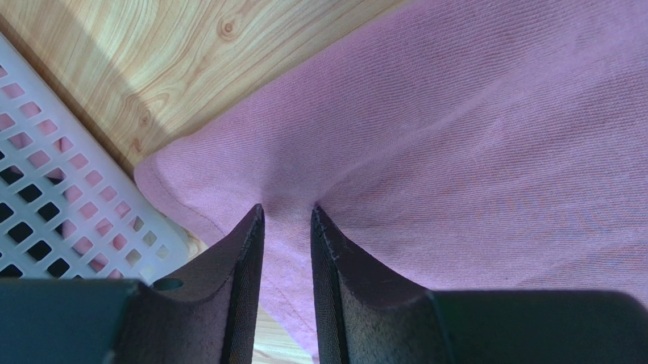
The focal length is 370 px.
Q: Give the straight-line distance between the white basket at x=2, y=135 and the tool tip. Tell me briefly.
A: Around 4.9 inches to the white basket.
